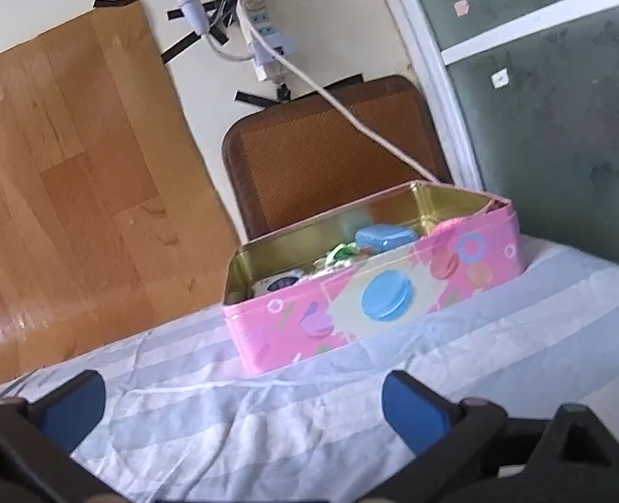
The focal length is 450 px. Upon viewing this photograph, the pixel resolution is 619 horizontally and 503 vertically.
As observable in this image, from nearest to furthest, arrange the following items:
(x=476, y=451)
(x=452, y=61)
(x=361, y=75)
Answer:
(x=476, y=451) → (x=452, y=61) → (x=361, y=75)

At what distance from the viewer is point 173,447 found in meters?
0.336

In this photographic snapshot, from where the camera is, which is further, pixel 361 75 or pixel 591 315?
pixel 361 75

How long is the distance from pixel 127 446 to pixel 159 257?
1.442ft

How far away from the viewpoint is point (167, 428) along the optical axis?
366mm

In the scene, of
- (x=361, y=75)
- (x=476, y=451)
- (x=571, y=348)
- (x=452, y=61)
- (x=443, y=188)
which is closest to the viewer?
(x=476, y=451)

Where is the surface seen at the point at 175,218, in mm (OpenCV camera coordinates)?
(-223, -57, 742)

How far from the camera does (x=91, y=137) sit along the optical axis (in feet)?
2.237

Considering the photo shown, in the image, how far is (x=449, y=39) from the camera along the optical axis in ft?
2.145

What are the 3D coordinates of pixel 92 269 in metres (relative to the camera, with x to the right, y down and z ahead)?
(-0.371, 0.030, 0.727)

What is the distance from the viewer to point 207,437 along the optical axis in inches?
13.35

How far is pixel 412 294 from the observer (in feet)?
1.360

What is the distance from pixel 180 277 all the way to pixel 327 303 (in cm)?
42.4

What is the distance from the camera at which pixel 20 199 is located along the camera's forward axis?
2.204 ft

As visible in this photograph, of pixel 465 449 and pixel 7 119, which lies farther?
pixel 7 119

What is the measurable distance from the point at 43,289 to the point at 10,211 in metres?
0.154

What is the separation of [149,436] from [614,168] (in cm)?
55.3

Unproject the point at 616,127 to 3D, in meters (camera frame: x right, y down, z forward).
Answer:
(0.339, -0.134, 0.404)

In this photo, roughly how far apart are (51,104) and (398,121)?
590 millimetres

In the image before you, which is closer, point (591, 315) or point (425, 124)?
point (591, 315)

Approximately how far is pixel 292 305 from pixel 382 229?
0.851 feet

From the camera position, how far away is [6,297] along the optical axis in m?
0.701

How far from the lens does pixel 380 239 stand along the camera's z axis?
1.817 feet
